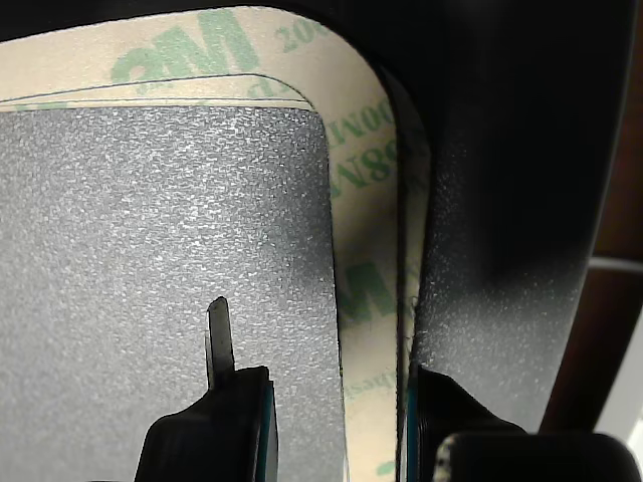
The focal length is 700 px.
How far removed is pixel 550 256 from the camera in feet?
0.43

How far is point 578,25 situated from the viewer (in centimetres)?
10.5

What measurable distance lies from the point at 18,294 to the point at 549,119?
4.79 inches

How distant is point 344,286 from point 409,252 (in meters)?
0.01

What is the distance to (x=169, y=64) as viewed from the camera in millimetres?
97

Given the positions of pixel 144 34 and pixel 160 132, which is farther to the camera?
pixel 160 132

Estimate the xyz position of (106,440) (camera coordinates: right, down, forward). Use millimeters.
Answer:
(-62, 50, 174)

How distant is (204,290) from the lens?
0.467 feet

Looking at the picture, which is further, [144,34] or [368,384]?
[368,384]

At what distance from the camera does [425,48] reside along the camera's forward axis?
0.361 feet

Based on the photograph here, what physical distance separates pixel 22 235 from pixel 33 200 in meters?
0.01

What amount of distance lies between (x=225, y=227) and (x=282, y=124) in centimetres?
2.5

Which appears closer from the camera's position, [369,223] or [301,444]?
[369,223]

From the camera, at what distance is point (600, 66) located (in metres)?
0.11

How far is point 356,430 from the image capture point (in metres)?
0.14

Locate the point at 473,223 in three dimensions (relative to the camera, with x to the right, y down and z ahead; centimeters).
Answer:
(2.6, -0.6, 12.8)

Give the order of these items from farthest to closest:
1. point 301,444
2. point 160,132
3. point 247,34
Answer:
1. point 301,444
2. point 160,132
3. point 247,34

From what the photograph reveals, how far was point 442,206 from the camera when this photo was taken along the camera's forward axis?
0.416 feet

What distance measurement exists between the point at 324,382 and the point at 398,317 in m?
0.04

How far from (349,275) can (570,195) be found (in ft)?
0.15

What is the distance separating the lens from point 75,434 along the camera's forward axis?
17.4cm

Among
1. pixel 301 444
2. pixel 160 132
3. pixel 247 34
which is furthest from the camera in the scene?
pixel 301 444

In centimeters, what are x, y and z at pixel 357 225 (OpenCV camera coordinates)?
(0.4, -0.5, 11.1)
